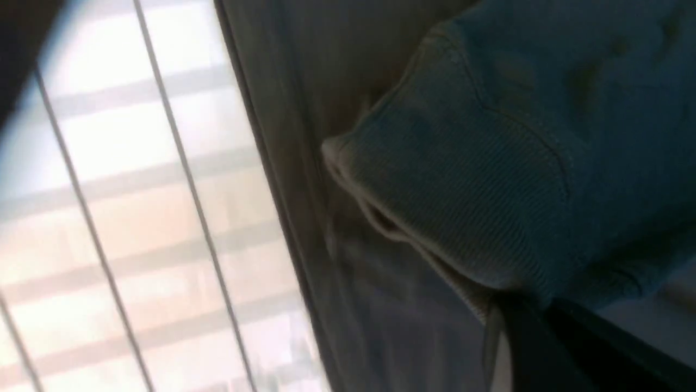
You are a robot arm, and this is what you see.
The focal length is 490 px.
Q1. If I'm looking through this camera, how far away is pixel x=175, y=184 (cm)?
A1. Roughly 22 cm from the viewpoint.

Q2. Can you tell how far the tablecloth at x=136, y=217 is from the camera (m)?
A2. Somewhere near 0.22 m.

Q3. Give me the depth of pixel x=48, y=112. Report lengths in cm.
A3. 21 cm from the camera.

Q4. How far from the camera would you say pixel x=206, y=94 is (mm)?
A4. The depth is 208 mm.

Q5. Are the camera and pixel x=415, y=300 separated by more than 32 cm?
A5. Nope

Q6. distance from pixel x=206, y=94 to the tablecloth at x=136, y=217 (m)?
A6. The distance is about 0.06 m.

